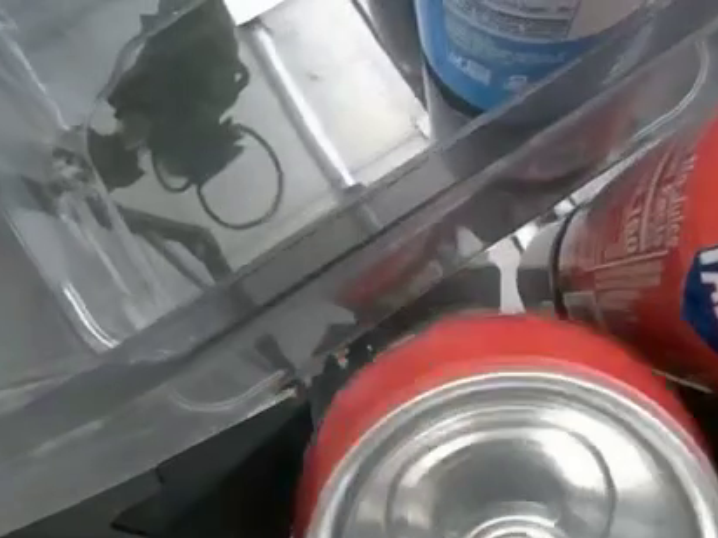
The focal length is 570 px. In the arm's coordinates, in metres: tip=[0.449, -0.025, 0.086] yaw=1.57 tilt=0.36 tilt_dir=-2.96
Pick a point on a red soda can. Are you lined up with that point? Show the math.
Red soda can: at (509, 504)
Where the gripper would land: (497, 413)
Offset right in the image ~ 0.000 m
Offset up in the image ~ -0.004 m
Image right, in the arm's axes = (cos(yaw), sin(yaw)) = (cos(1.57), sin(1.57)) = (0.001, 1.000)
Image up, in the arm's axes = (-sin(yaw), cos(yaw)) = (-1.000, 0.001)
Move = offset right * image right + offset up * image up = 0.000 * (0.001, 1.000) + (-0.004) * (-1.000, 0.001) = (0.004, 0.000) m
Target = tip + move = (0.449, -0.025) + (0.004, 0.000) = (0.453, -0.025) m
Distance to move = sqrt(0.004**2 + 0.000**2) = 0.004 m
Lined up (within 0.02 m)? 0.004 < 0.02, so yes
